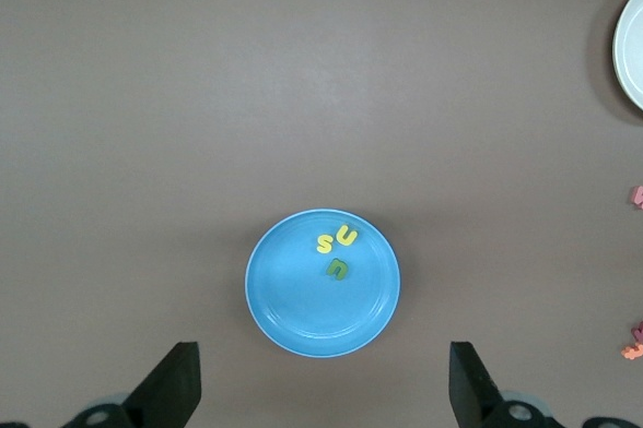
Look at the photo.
| required lateral move for the blue plate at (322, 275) | Left |
| jaw tips to the blue plate forward along the gripper's axis | 38.9 centimetres |
